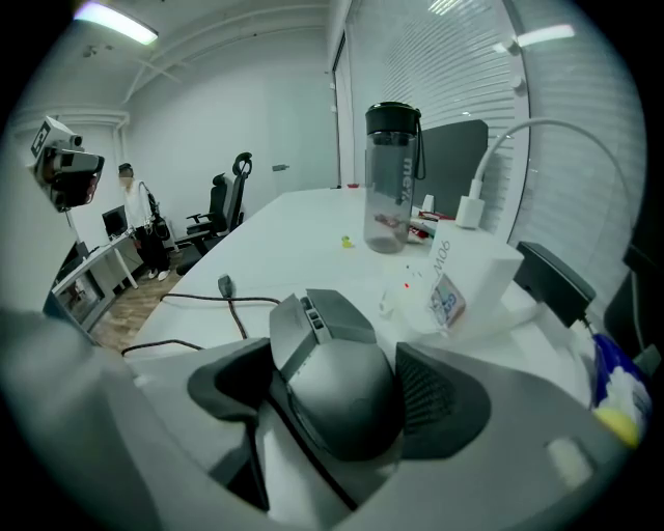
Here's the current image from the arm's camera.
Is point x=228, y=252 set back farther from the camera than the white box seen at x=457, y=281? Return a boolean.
True
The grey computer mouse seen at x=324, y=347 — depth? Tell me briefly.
Roughly 7.2 cm from the viewpoint.
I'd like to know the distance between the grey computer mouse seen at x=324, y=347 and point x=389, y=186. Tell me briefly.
Around 19.3 cm.
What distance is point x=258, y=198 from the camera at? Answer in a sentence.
It's 217.0 cm away.
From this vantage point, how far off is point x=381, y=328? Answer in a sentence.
The camera is 12.2 cm from point x=381, y=328.
